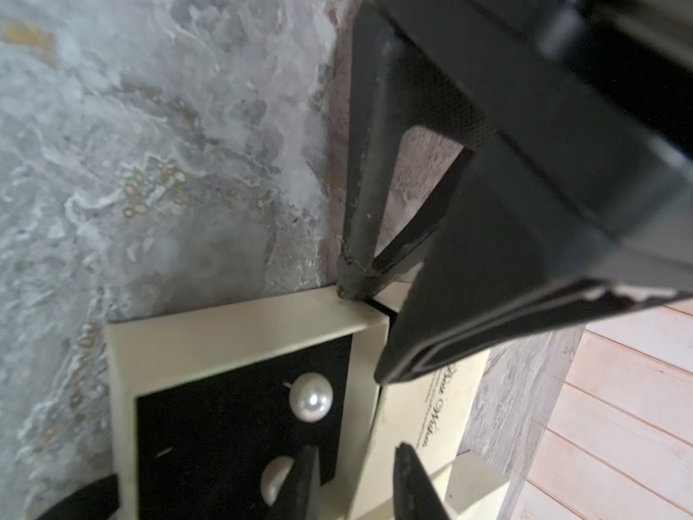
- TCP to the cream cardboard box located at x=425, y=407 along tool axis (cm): 4.7
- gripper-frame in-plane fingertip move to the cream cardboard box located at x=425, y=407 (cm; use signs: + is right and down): (2.6, 2.9)
